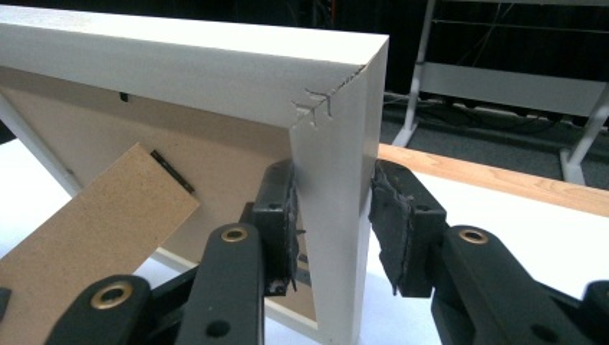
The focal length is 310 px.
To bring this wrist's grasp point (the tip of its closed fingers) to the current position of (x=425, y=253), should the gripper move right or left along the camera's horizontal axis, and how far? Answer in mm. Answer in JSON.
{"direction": "right", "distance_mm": 20}

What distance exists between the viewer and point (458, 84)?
5.124 feet

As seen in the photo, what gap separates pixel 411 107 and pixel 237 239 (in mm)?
1733

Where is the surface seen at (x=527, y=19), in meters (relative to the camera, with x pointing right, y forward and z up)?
(1.029, 1.423, 0.701)

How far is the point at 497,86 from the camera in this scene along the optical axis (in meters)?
1.495

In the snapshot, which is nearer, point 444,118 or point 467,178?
point 467,178

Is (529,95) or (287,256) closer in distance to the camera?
(287,256)

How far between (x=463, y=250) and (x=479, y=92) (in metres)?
1.750

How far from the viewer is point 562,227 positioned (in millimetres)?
295

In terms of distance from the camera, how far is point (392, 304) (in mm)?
236

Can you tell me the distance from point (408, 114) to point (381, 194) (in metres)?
1.717

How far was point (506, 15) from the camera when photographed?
1.434 m

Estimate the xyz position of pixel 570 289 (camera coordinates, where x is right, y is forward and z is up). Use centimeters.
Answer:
(20.8, 24.2, -9.2)

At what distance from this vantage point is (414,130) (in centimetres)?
176.7

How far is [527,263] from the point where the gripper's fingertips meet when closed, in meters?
0.246

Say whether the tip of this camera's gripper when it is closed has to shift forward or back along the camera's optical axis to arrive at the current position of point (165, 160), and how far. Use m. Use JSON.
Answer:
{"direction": "forward", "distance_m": 0.067}

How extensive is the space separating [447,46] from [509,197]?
1.480 m

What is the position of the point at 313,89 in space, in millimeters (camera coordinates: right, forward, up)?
(2, 77, 20)

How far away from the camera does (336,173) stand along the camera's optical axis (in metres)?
0.091

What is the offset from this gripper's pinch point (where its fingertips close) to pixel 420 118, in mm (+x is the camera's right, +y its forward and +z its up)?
(688, 1756, 327)

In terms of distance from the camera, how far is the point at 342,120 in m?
0.079

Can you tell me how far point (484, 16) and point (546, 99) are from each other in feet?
1.577

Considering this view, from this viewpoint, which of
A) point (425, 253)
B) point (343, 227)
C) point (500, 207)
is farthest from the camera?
point (500, 207)

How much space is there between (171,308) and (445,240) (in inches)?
2.36

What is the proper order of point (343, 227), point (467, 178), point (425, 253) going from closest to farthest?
point (425, 253)
point (343, 227)
point (467, 178)

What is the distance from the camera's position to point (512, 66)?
1.534 meters

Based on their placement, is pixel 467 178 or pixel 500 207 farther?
pixel 467 178
